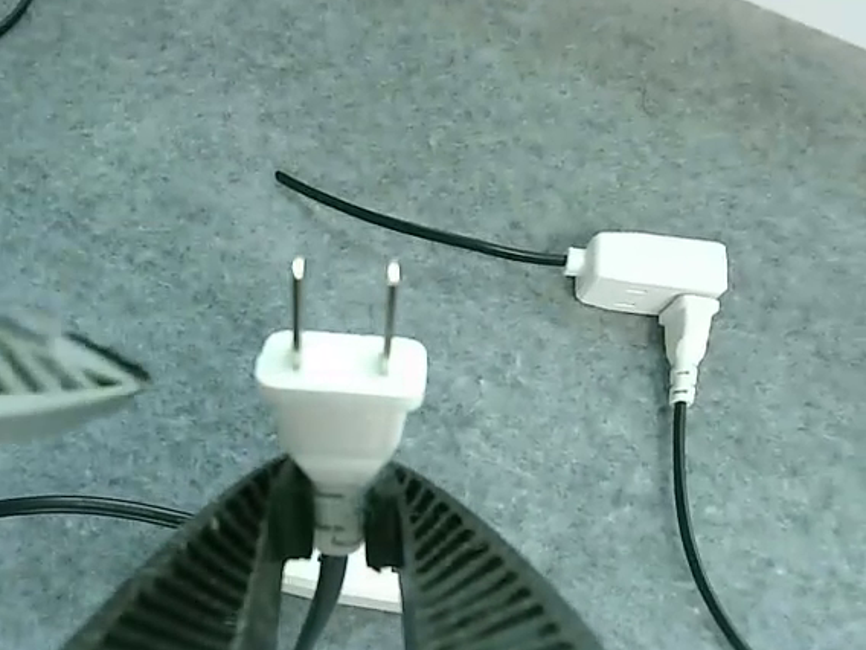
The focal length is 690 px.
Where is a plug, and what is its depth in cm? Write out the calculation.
Pixel: (342, 392)
Opposite edges: (255, 368), (402, 423)
Size in the image = sqrt((402 - 255)**2 + (423 - 368)**2) = 157 px
True size ~ 2.3 cm
Distance = focal length * true size / size in the image = 690 * 2.3 / 157 = 10.1 cm
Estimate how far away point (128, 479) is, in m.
0.23
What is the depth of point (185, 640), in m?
0.08
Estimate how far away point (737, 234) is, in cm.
29.5
